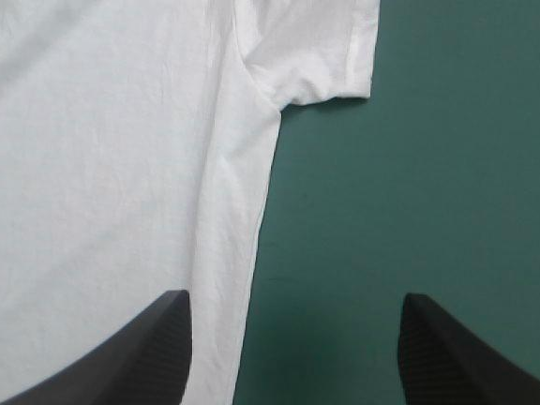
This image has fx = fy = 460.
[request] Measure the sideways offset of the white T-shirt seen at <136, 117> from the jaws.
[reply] left 0.103 meters
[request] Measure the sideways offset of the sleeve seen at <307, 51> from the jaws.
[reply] right 0.009 meters
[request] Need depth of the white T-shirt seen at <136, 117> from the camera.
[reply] 0.304 meters
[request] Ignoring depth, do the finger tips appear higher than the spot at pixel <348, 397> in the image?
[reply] yes
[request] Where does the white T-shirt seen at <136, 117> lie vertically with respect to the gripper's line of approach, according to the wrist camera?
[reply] up 0.018 meters
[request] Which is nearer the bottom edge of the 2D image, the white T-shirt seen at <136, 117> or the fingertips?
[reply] the fingertips
